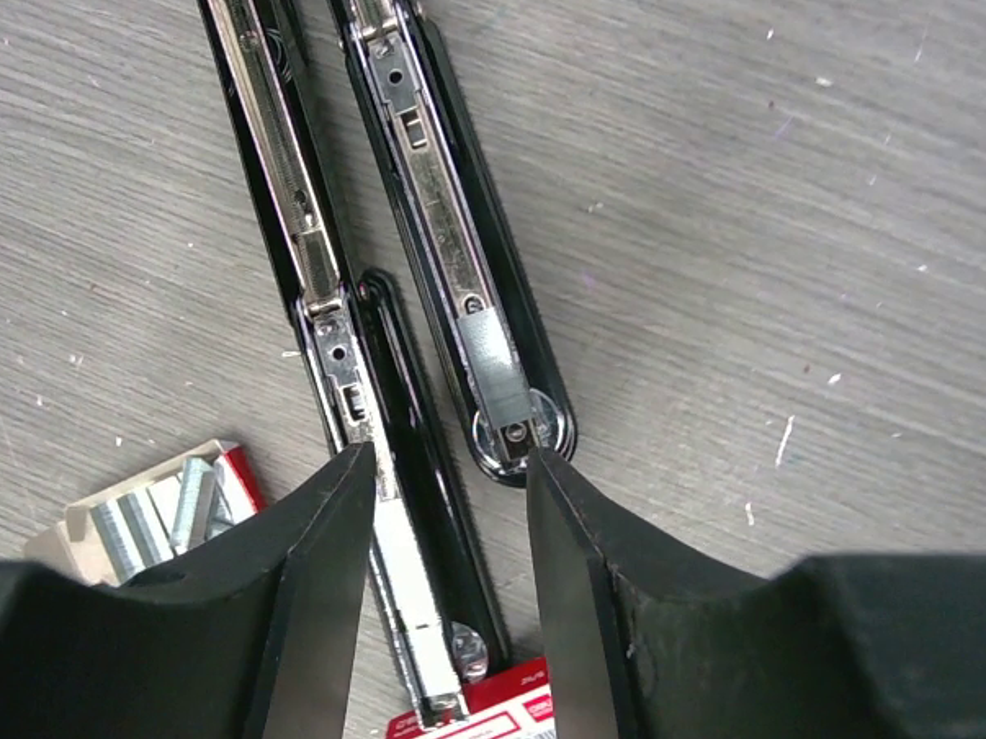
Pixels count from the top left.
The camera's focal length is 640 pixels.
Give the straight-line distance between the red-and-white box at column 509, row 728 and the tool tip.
Approx. 110 millimeters.
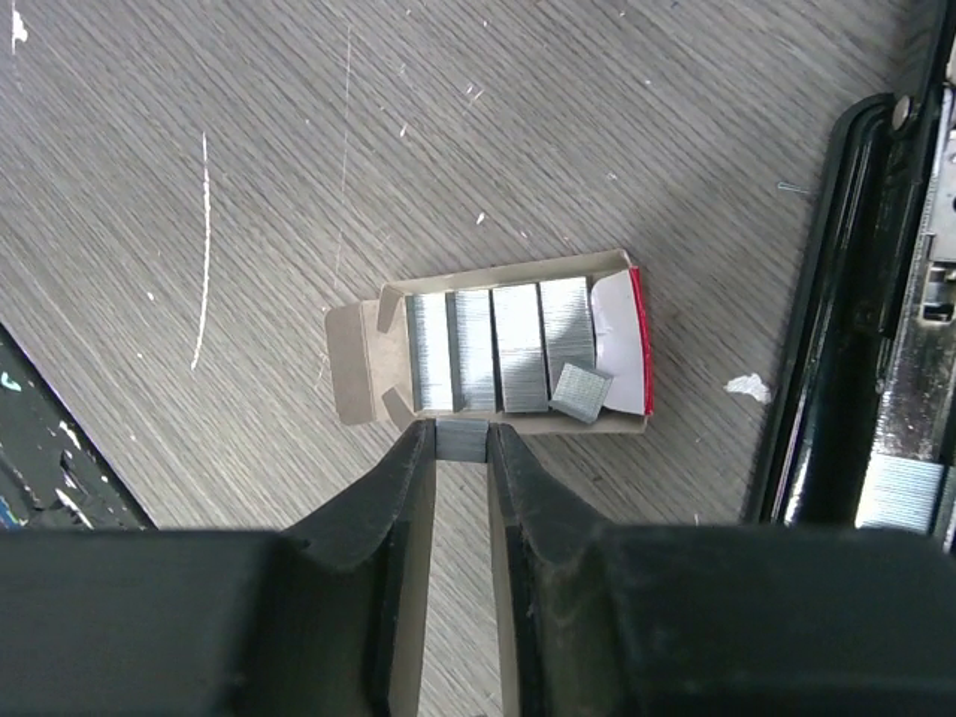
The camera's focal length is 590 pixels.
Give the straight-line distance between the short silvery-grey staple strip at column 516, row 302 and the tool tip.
Approx. 38 millimeters.
